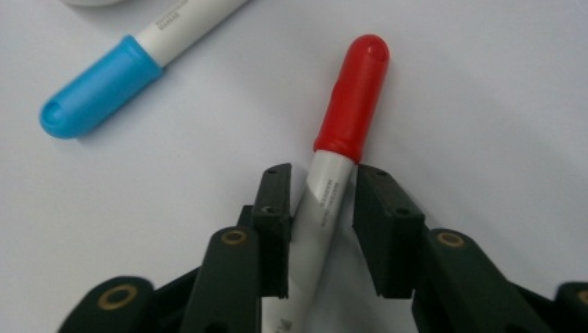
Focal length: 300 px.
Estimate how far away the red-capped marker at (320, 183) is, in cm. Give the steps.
Real size: about 1.4 cm
Endpoints: (306, 179), (345, 192)
Apparent size = sqrt((345 - 306)^2 + (192 - 179)^2) = 41 px
Distance = focal length * real size / apparent size = 300 * 1.4 / 41 = 10.2 cm
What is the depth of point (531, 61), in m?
0.12
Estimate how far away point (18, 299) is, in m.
0.11
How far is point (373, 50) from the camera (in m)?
0.11
